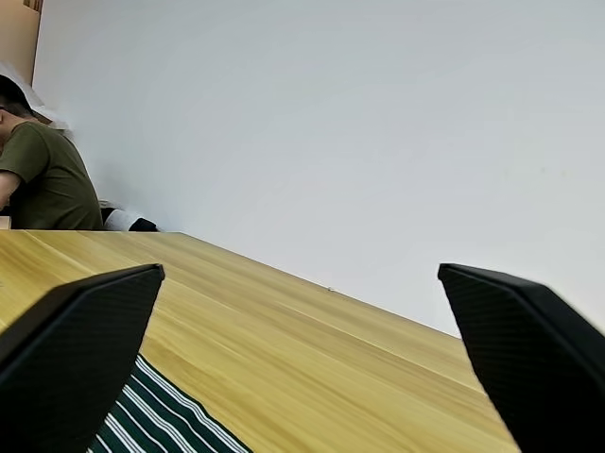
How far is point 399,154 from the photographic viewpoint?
0.720 meters

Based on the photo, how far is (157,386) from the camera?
35.0 centimetres

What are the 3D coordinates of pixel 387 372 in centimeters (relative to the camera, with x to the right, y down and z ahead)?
(14.4, 21.8, 48.9)

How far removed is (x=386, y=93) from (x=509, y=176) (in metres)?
0.345

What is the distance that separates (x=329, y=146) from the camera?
809 millimetres

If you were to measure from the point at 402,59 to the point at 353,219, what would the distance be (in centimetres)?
40.4

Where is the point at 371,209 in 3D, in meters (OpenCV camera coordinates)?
(0.184, -0.092, 0.767)

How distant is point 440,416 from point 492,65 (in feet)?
2.271

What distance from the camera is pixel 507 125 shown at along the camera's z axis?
0.609 metres

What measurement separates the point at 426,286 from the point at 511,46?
0.547m

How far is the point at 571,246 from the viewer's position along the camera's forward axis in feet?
1.864

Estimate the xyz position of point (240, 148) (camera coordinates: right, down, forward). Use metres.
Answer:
(-0.207, -0.322, 0.965)

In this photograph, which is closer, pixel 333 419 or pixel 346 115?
pixel 333 419

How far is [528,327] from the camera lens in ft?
0.192

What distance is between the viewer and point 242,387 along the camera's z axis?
0.383m

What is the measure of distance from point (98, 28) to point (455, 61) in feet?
4.973

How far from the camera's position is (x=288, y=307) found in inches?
26.19

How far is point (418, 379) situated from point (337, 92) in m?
0.715

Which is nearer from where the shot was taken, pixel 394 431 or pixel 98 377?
pixel 98 377

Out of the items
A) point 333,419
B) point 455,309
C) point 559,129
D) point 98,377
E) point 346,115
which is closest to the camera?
point 98,377

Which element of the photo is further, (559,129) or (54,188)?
(54,188)

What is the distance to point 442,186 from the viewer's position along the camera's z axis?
2.227 feet

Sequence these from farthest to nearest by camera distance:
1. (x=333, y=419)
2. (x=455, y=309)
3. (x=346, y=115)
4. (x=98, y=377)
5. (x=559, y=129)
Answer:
(x=346, y=115) > (x=559, y=129) > (x=333, y=419) > (x=455, y=309) > (x=98, y=377)
